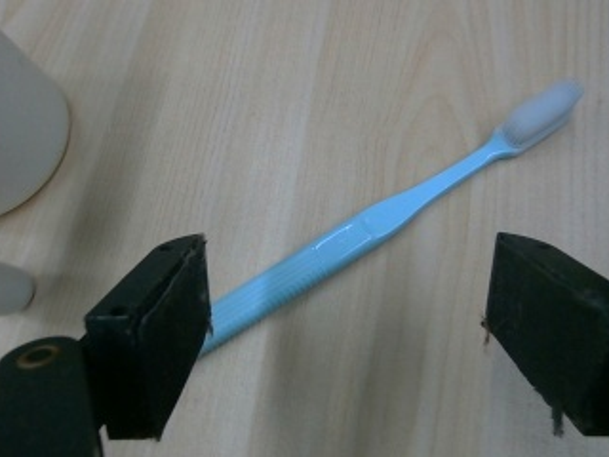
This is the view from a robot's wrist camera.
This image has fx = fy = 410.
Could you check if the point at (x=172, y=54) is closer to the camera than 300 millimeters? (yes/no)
yes

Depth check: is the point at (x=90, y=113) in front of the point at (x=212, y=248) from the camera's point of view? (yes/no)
no

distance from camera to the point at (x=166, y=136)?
approximately 163 millimeters

